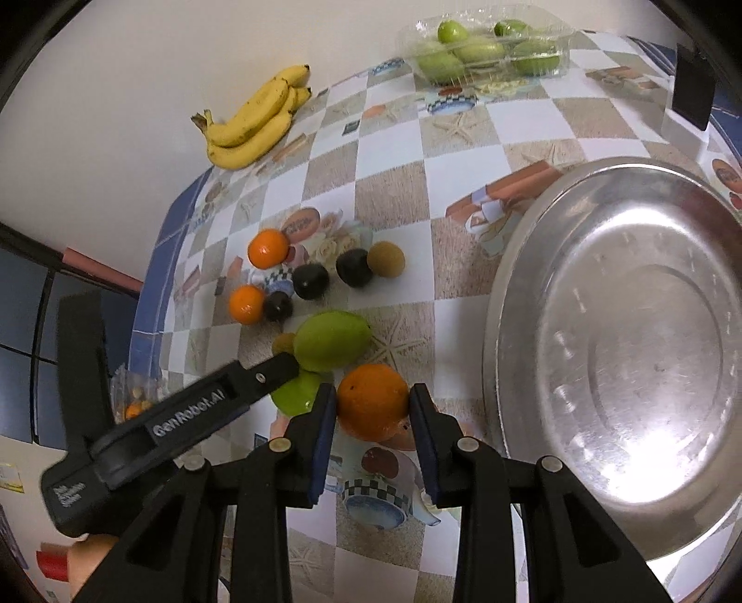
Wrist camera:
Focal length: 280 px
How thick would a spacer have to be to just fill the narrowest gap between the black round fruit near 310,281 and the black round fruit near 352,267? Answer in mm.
18 mm

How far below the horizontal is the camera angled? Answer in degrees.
56°

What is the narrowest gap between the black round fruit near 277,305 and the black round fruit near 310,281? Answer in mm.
18 mm

